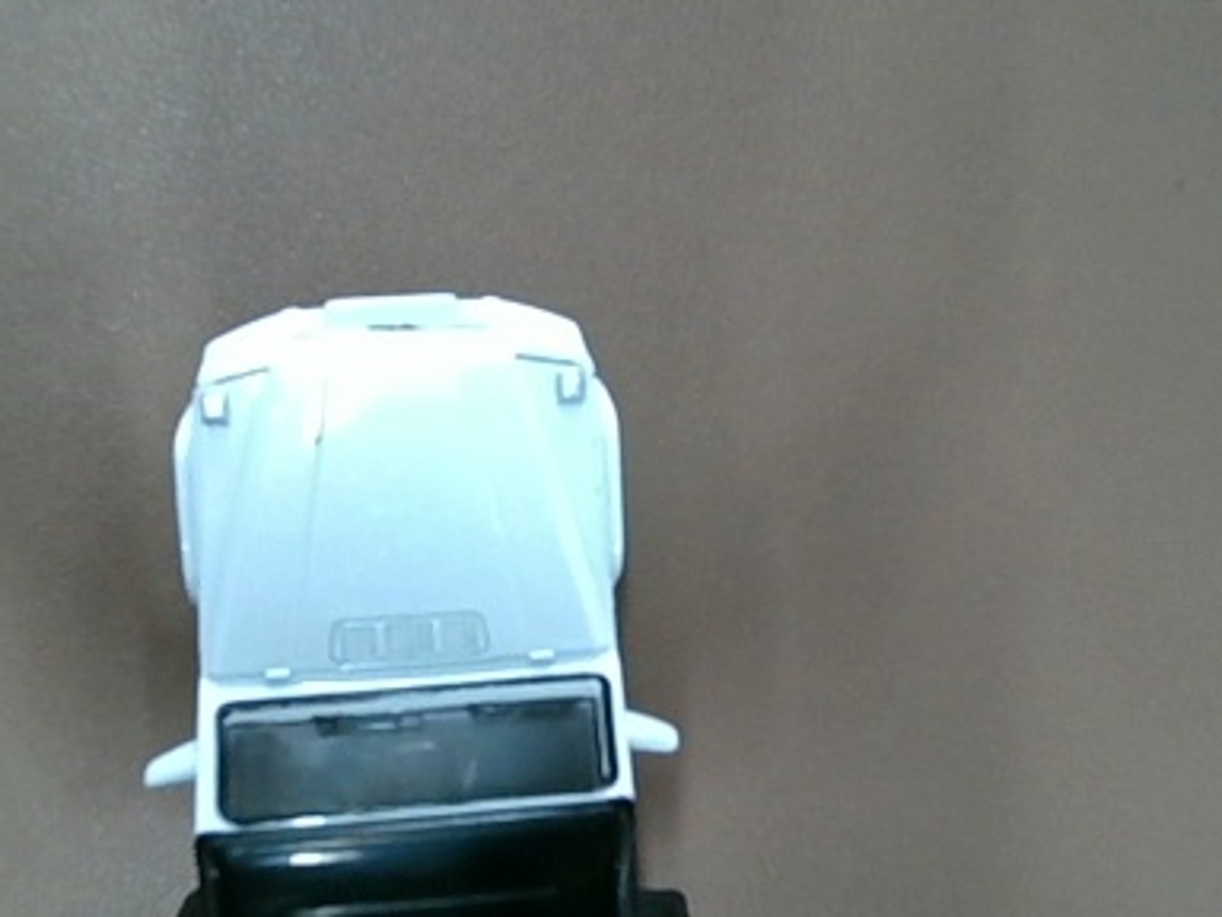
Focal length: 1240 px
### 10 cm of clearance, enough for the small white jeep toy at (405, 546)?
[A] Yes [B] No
A

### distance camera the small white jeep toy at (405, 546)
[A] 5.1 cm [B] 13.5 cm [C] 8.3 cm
B

